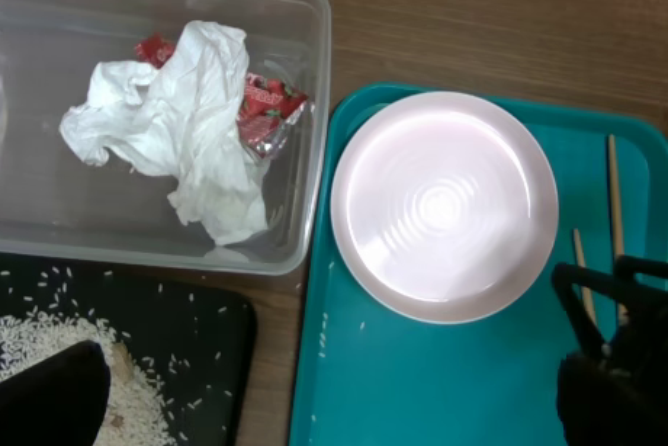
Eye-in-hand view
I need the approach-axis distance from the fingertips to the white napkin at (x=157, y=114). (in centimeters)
About 26.7 centimeters.
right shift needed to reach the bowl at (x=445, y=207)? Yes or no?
Yes.
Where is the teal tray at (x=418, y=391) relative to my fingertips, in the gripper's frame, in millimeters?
Right: 69 millimeters, down: 238 millimeters, forward: 208 millimeters.
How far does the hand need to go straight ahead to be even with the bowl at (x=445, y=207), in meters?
About 0.284 meters.
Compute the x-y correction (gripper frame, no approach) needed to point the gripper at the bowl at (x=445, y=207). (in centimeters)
Right: 9.2 centimeters, down: 10.6 centimeters.
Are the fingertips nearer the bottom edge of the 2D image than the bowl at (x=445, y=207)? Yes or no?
Yes.
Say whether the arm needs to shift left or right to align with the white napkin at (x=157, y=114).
Left.
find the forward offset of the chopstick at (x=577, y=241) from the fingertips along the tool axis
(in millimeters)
About 278 millimeters.
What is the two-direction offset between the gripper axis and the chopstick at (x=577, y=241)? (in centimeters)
Right: 20.8 centimeters, down: 13.7 centimeters.
